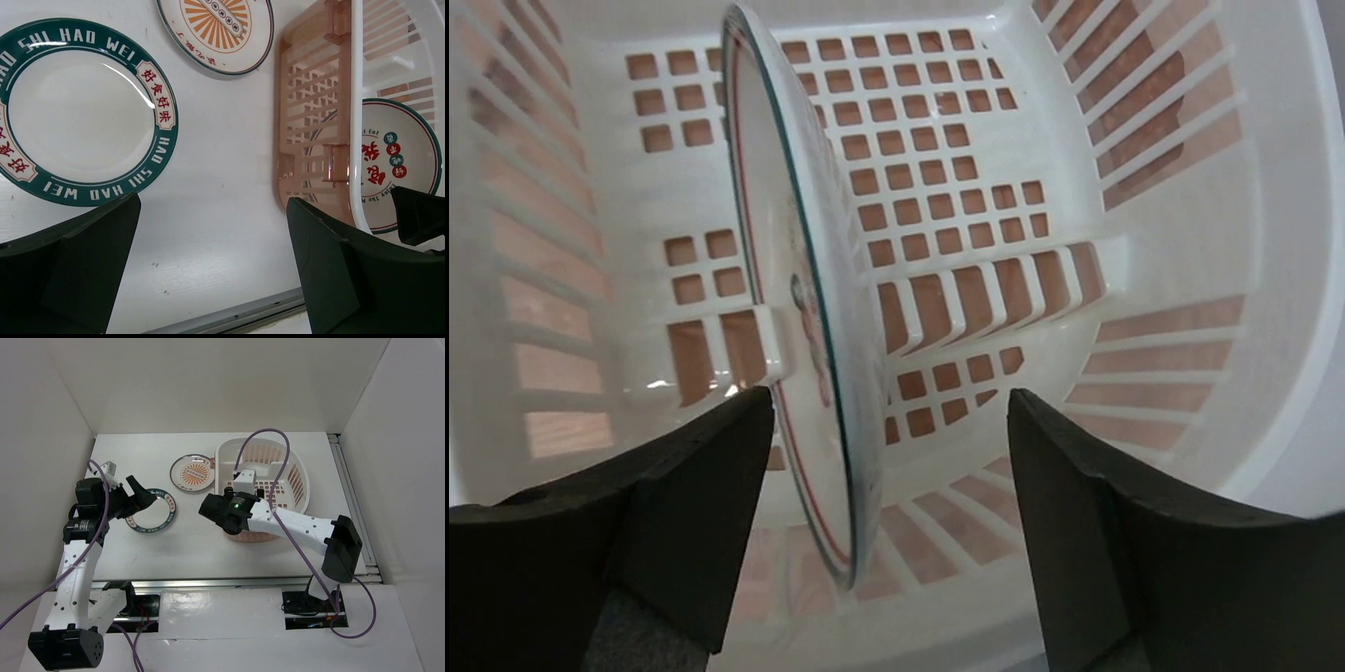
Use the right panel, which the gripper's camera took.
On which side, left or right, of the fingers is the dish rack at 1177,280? right
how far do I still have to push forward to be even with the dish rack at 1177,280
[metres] 0.116 metres
